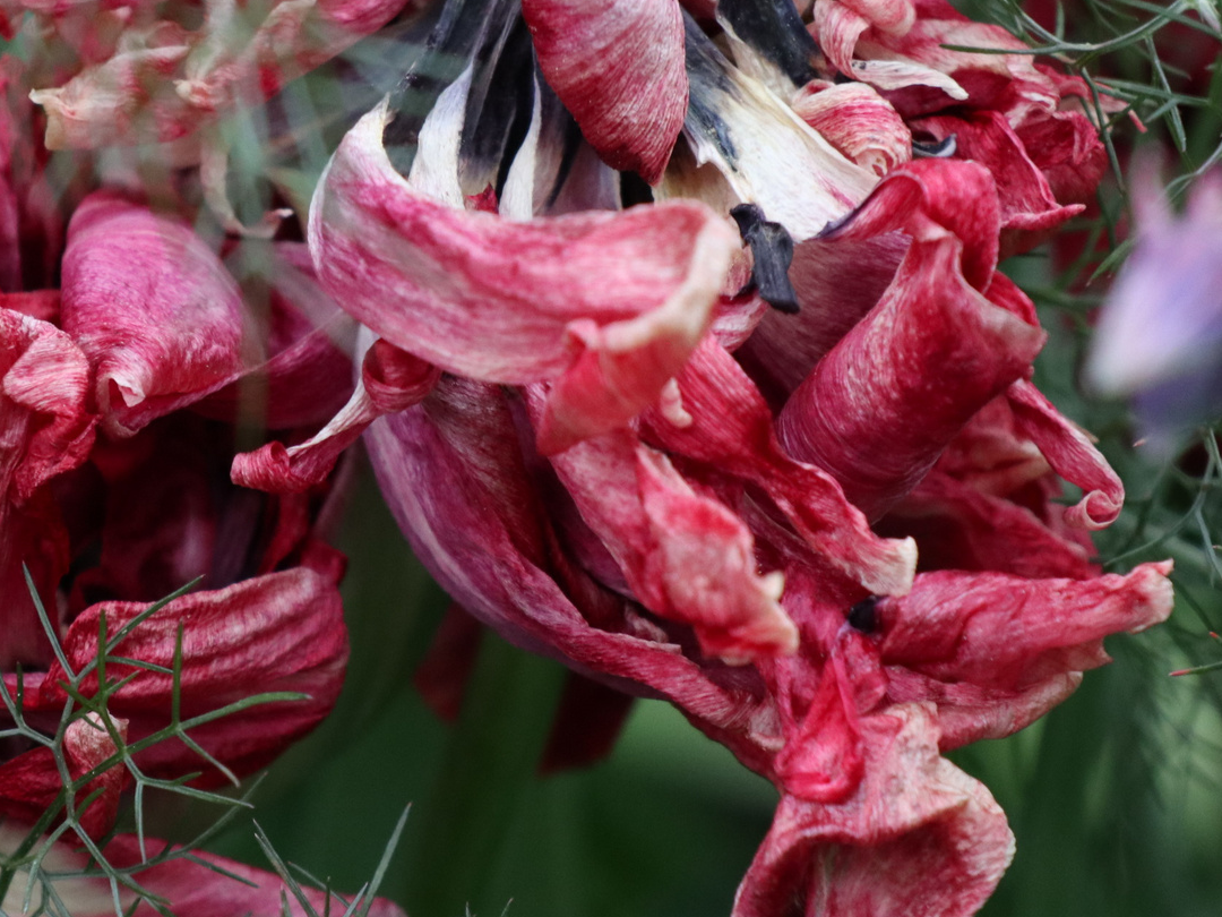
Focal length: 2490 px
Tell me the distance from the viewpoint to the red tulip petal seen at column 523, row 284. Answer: 21.5 cm
